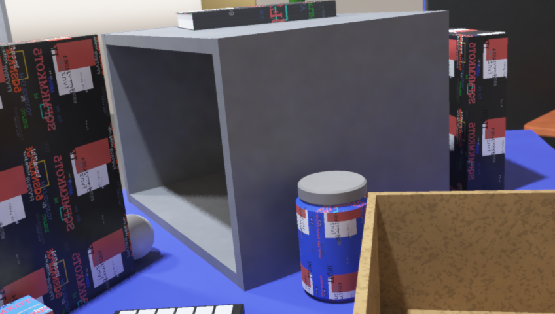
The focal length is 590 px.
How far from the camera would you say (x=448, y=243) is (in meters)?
0.54

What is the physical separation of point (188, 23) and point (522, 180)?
551 mm

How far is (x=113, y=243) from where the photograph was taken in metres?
0.66

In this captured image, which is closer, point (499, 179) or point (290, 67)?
point (290, 67)

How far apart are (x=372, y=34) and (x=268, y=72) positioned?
141mm

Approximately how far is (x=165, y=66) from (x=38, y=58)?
14.79 inches

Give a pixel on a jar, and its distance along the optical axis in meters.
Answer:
(331, 232), 0.569 meters

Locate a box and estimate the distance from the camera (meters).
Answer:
[477,109], 0.809 meters

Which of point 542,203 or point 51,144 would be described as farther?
point 51,144

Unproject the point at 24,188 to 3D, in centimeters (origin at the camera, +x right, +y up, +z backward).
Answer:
(-24.2, -3.0, -56.1)

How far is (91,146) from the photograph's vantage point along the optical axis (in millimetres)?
626

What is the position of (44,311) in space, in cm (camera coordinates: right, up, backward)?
(-20.8, -13.8, -52.5)

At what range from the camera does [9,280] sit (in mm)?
555

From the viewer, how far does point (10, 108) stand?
543 mm

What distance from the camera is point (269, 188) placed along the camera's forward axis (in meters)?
0.62

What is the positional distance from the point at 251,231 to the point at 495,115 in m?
0.41

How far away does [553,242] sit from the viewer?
0.52 meters

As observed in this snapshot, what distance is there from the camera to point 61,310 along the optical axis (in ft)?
2.00

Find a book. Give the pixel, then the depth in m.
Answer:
(256, 15), 0.774 m

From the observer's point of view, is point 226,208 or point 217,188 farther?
point 217,188
